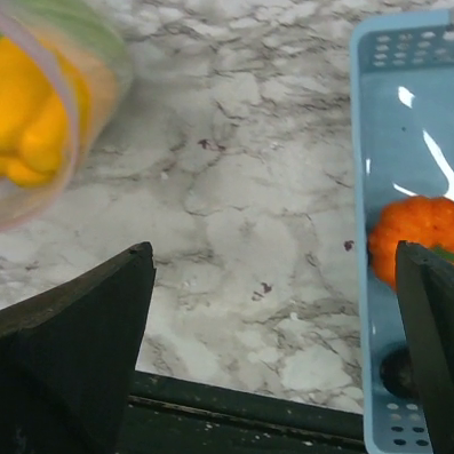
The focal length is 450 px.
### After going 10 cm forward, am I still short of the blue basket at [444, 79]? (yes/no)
Yes.

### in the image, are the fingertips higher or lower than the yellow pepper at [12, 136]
Lower.

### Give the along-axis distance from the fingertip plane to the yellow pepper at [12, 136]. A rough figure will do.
Approx. 0.09 m.

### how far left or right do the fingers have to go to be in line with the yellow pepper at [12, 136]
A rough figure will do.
0.14 m left.

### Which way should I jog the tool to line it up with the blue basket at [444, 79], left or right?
Right.

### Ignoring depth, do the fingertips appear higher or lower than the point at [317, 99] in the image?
Lower.

